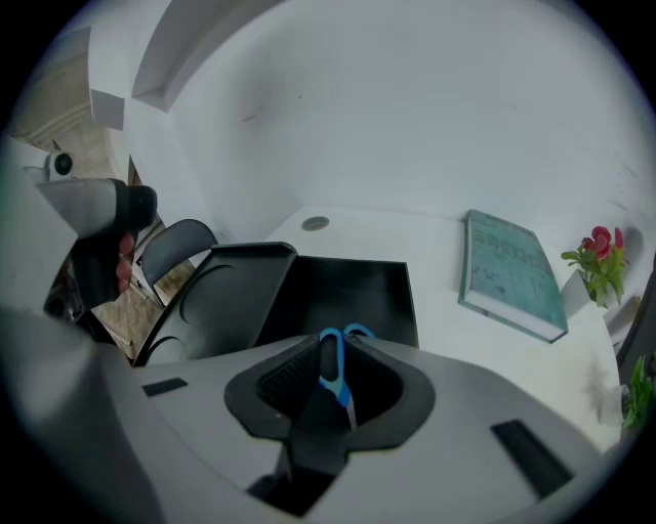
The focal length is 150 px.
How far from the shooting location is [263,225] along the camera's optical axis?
1.962 feet

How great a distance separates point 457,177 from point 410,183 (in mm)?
102

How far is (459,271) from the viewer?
7.79 inches

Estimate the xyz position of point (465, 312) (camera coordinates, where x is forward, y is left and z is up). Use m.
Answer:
(0.153, -0.172, -0.067)

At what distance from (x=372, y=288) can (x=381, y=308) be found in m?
0.03

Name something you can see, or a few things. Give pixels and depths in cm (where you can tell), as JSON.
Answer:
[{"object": "box", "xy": [354, 292], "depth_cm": 19.8}, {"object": "blue handle", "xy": [330, 353]}, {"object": "lid", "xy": [227, 292], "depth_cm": 14.7}]

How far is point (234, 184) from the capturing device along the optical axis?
50.1cm

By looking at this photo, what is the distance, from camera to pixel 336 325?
0.17 metres

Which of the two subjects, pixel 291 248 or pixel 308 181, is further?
pixel 308 181

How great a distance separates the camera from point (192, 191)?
24.11 inches

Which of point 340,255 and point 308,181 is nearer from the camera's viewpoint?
point 340,255

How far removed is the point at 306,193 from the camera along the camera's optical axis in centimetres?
42.1

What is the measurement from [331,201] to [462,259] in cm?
33.4

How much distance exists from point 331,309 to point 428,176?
323mm

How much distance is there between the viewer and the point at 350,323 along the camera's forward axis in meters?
0.17

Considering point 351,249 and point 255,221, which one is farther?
point 255,221

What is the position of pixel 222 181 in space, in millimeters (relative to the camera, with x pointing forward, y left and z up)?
(511, 430, 314)

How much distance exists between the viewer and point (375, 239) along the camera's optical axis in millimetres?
287
